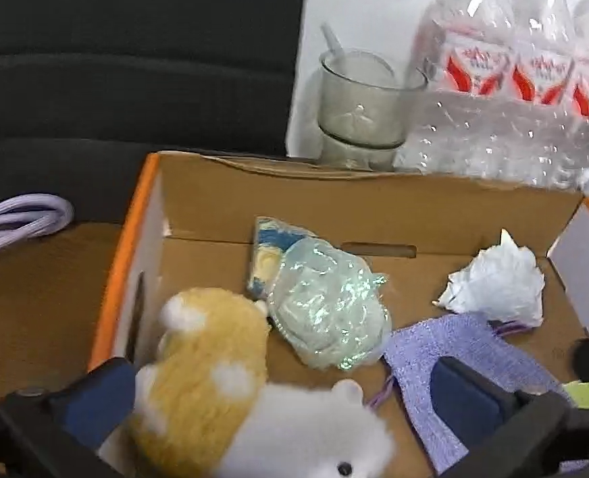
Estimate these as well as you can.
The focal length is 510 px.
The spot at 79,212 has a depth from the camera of 349 mm.
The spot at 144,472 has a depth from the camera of 210 mm.
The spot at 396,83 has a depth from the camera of 407 mm.
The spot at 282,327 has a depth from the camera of 263 mm.
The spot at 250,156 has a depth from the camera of 319 mm.
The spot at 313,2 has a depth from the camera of 378 mm.
